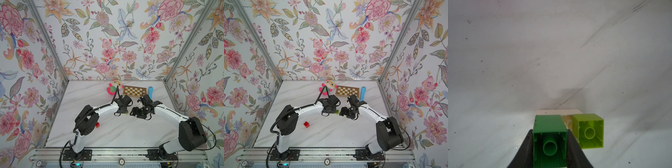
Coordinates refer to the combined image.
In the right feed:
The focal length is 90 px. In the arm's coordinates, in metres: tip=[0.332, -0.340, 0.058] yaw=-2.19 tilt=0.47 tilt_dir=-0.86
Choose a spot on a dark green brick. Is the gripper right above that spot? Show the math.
Dark green brick: pixel (548, 123)
Spot straight below the gripper: (550, 135)
Error right in the image ≈ -0.003 m
Error up in the image ≈ 0.010 m
Image right, in the arm's axes = (cos(yaw), sin(yaw)) = (cos(-2.19), sin(-2.19)) = (-0.580, -0.814)
Image up, in the arm's axes = (-sin(yaw), cos(yaw)) = (0.814, -0.580)
Move = error right × image right + error up × image up = -0.003 × (-0.580, -0.814) + 0.010 × (0.814, -0.580) = (0.010, -0.003) m
Goal = tip + move = (0.332, -0.340) + (0.010, -0.003) = (0.342, -0.343) m
Length of the move = √(0.010² + (-0.003)²) = 0.010 m
Lined up (within 0.02 m)? 0.010 < 0.02, so yes
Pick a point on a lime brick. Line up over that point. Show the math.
Lime brick: pixel (589, 130)
Spot straight below the gripper: (550, 135)
Error right in the image ≈ 0.047 m
Error up in the image ≈ -0.004 m
Image right, in the arm's axes = (cos(yaw), sin(yaw)) = (cos(-2.19), sin(-2.19)) = (-0.580, -0.814)
Image up, in the arm's axes = (-sin(yaw), cos(yaw)) = (0.814, -0.580)
Move = error right × image right + error up × image up = 0.047 × (-0.580, -0.814) + (-0.004) × (0.814, -0.580) = (-0.031, -0.036) m
Goal = tip + move = (0.332, -0.340) + (-0.031, -0.036) = (0.301, -0.376) m
Length of the move = √((-0.031)² + (-0.036)²) = 0.048 m
Lined up before the move (within 0.02 m)? 0.048 ≥ 0.02, so no
